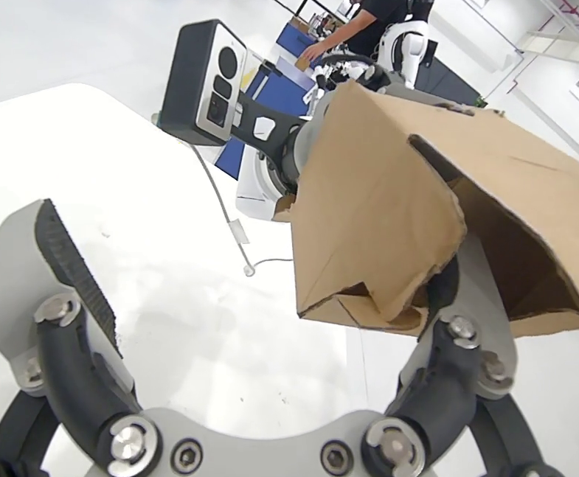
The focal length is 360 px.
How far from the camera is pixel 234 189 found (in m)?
0.637

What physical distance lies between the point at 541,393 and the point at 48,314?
373.2 centimetres

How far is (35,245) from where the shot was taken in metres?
0.084

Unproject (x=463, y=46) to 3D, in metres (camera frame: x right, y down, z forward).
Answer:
(3.173, -3.489, 6.289)

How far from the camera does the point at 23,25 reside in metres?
1.837

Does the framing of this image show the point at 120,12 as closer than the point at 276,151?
No

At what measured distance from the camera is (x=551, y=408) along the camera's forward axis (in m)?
2.829

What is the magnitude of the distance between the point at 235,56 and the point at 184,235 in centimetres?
31.9

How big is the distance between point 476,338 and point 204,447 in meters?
0.064

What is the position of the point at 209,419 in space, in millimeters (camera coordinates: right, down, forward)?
(-75, 170, 335)

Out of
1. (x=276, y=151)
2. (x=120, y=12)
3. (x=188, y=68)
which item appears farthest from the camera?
(x=120, y=12)

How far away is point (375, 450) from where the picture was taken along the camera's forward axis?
6.3cm

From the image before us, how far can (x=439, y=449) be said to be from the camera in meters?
0.067

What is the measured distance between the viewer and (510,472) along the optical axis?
7.1 centimetres

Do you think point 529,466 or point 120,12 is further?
point 120,12

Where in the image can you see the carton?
(391, 197)

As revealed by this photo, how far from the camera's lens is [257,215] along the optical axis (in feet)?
1.176

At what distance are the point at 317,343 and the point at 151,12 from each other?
4.093 m

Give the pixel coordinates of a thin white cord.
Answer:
(235, 225)
